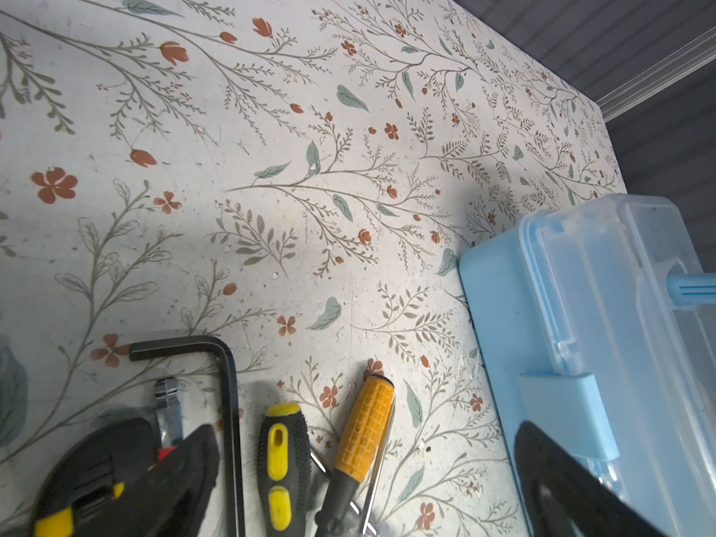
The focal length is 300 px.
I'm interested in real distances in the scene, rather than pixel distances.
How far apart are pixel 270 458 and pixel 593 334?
21.0cm

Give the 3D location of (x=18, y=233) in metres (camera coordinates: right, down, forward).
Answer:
(-0.151, -0.015, 0.138)

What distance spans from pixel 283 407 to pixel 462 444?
153 mm

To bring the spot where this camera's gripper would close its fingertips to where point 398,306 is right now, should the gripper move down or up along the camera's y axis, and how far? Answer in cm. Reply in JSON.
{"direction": "up", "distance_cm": 2.3}

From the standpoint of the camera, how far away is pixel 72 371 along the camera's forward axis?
0.445 feet

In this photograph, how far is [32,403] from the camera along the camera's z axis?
0.418ft

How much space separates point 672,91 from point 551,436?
78.3 cm

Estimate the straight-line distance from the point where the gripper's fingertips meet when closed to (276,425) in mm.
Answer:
75

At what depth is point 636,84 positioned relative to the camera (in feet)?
2.077

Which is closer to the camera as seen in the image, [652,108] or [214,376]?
[214,376]

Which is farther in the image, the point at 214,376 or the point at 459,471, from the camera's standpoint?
the point at 459,471

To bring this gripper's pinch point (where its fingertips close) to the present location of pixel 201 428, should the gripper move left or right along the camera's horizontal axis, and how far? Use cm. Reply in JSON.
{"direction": "left", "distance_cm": 4.8}

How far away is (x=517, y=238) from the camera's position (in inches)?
9.02

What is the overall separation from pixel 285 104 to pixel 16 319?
0.618ft

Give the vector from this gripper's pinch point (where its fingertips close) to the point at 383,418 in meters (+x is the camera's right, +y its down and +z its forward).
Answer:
(0.014, 0.035, 0.090)

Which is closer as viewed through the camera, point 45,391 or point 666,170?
point 45,391

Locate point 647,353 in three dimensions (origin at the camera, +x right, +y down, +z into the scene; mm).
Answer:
(176, 48, 178)

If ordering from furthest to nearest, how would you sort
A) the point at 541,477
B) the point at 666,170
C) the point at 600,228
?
the point at 666,170 → the point at 600,228 → the point at 541,477

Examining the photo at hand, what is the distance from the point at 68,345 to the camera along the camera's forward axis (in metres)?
0.137

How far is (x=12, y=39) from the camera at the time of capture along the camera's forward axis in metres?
0.154

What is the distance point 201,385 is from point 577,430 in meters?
0.235

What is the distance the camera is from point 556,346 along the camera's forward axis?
0.210 metres

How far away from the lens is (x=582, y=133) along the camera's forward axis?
546 millimetres

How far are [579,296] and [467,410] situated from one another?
4.62 inches

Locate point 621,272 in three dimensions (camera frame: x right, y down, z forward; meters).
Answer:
(0.168, 0.002, 0.188)

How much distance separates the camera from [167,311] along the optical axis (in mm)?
159

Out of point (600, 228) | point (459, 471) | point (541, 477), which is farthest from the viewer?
point (459, 471)
